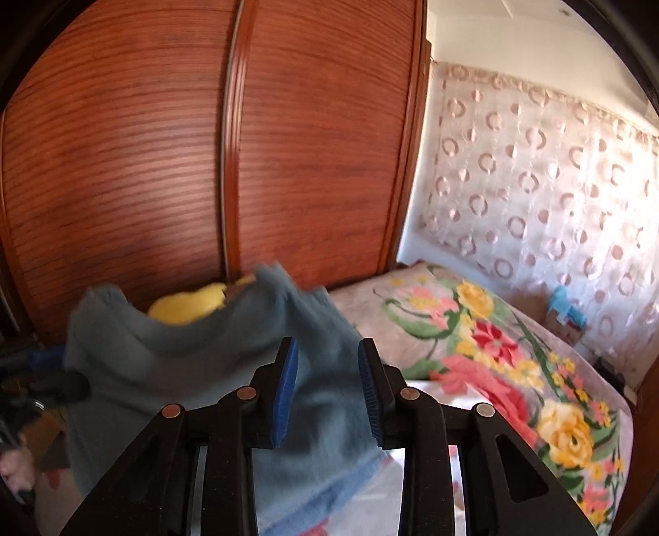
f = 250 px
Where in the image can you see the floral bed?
<494, 355>
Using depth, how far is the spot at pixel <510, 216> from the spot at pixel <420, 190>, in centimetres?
The straight-line distance between the spot at pixel <510, 216> and the spot at pixel <420, 190> is 78 centimetres.
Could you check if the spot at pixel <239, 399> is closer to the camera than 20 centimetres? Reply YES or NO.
YES.
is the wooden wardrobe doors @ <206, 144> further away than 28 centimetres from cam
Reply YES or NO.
YES.
